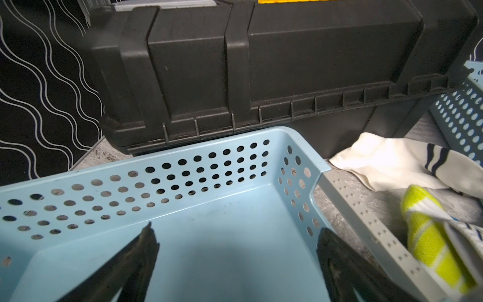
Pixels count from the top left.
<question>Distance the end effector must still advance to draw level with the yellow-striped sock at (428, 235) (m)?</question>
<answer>0.04 metres</answer>
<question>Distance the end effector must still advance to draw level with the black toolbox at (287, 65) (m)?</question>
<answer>0.09 metres</answer>
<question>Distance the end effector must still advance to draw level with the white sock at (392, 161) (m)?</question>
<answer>0.14 metres</answer>
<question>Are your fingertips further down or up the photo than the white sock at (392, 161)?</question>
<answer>down</answer>
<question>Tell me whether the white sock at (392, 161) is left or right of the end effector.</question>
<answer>right</answer>
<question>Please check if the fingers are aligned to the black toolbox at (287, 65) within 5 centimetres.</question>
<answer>no</answer>
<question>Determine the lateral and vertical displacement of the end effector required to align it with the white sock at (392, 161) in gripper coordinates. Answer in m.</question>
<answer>right by 0.22 metres, down by 0.04 metres</answer>
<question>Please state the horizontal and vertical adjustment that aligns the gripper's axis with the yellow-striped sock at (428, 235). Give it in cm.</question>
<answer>right by 17 centimetres, down by 5 centimetres</answer>
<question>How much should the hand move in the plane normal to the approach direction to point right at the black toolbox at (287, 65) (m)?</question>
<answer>right by 0.04 metres, up by 0.08 metres</answer>
